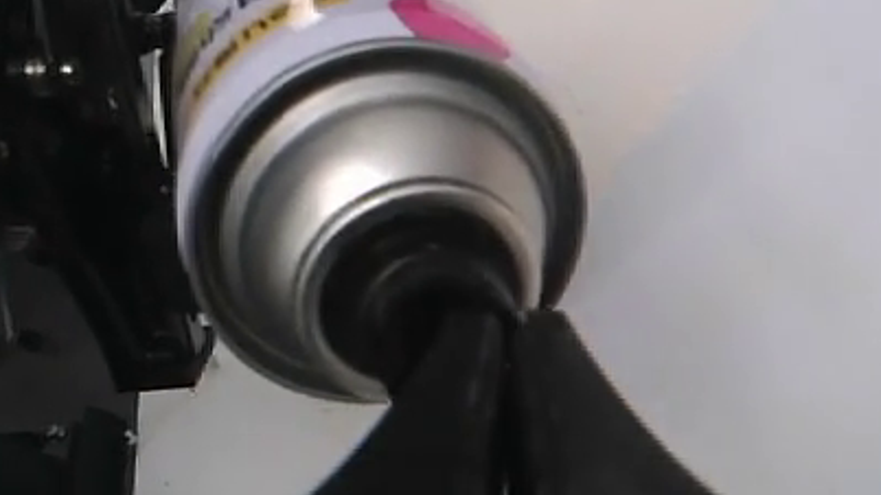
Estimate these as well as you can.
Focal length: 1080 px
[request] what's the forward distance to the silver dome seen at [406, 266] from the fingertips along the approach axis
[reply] 1.4 centimetres.
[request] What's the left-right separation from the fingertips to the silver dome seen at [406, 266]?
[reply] 1.1 centimetres to the left.
